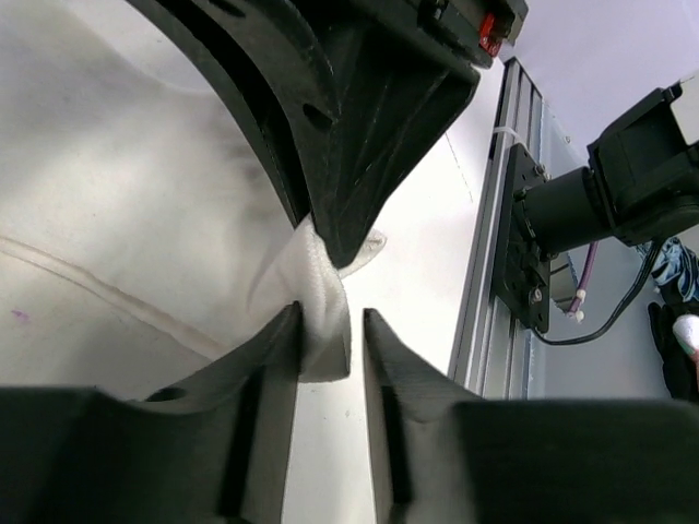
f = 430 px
> Report the depth value at pixel (125, 288). I need it in mm.
Approximately 143 millimetres
> Give the 3D distance separating pixel (437, 30) and pixel (125, 288). I need it in mm.
Approximately 123 millimetres
> Which is the more distant of pixel (120, 198) and pixel (535, 335)?
Pixel (535, 335)
> How far from pixel (424, 243) is pixel (120, 198)? I need it in mm.
Approximately 183 millimetres
> What depth would a depth sensor at the camera report for pixel (437, 30)? I need it in mm.
Approximately 93 millimetres
> Pixel (424, 243) and pixel (626, 25): how much farther off is the second one? I need it in mm.
Approximately 213 millimetres
> From where this photo was taken, how far away is pixel (150, 294)? I need it in mm.
Approximately 149 millimetres
> What is the distance between pixel (626, 25) and pixel (535, 335), measured point to point? I need it in mm.
Approximately 410 millimetres
